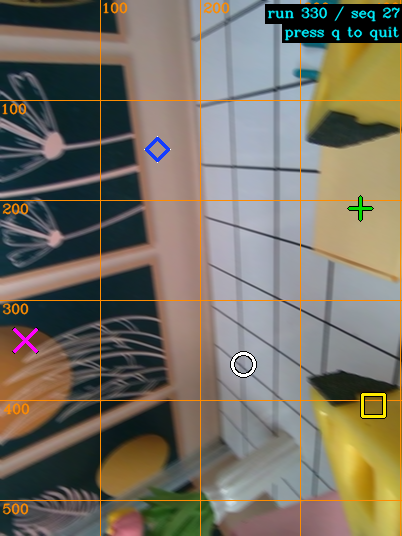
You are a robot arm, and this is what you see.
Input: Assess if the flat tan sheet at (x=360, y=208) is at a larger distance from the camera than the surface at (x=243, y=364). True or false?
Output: False.
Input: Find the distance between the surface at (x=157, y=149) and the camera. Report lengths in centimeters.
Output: Approx. 60.5 centimeters.
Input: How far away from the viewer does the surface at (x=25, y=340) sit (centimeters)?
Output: Approx. 58.2 centimeters.
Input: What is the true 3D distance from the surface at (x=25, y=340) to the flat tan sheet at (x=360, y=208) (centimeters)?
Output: Approx. 56.8 centimeters.
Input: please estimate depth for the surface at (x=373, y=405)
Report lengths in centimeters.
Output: Approx. 7.5 centimeters.
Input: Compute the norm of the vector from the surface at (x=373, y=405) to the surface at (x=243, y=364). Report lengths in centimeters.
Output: Approx. 62.4 centimeters.
